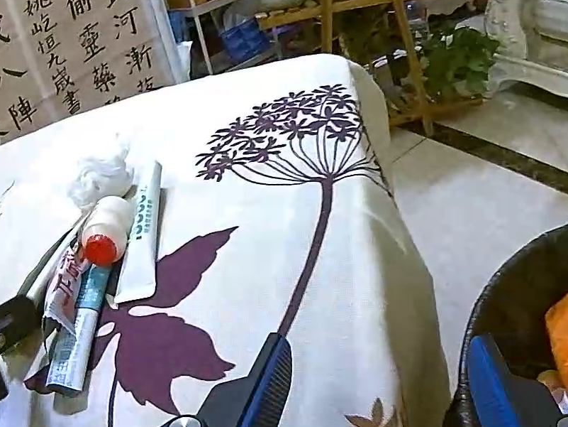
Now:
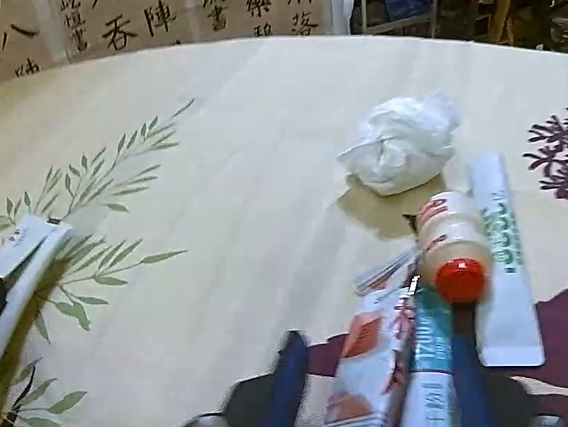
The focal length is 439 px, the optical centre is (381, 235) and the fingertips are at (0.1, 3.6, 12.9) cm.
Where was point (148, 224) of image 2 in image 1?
out of view
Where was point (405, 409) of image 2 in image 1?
[61, 333]
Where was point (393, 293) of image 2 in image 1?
[60, 266]
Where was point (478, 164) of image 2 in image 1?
[144, 172]
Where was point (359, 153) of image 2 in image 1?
[72, 188]
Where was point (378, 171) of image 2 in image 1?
[80, 197]
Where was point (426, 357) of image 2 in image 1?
[79, 301]
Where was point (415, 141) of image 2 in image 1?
[97, 170]
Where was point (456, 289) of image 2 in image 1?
[96, 257]
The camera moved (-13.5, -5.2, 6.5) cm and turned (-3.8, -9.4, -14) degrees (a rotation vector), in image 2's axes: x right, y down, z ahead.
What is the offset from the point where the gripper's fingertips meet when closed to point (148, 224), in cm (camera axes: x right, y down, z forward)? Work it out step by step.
Same point in image 1: out of view, so can't triangulate
Depth ≈ 19.8 cm
Right of the camera ≈ -11.7 cm
Down from the camera ≈ -0.6 cm
Offset = (right, down, depth) - fingertips = (-11.7, -0.6, 19.8) - (0.1, 3.6, 12.9) = (-11.8, -4.2, 6.9) cm
Would closing now pinch that exact spot? no
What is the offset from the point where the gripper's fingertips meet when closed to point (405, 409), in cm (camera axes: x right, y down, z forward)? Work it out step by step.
Same point in image 1: (61, 333)
Lens distortion: too large to triangulate
Depth ≈ 12.4 cm
Right of the camera ≈ 0.7 cm
Down from the camera ≈ 5.2 cm
Offset = (right, down, depth) - fingertips = (0.7, 5.2, 12.4) - (0.1, 3.6, 12.9) = (0.6, 1.6, -0.5) cm
Would closing now pinch that exact spot? maybe
